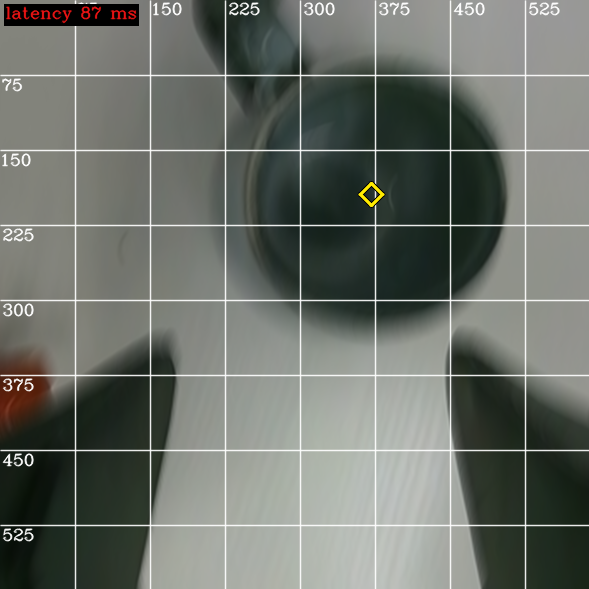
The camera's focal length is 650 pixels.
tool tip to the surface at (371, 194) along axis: 11.6 cm.
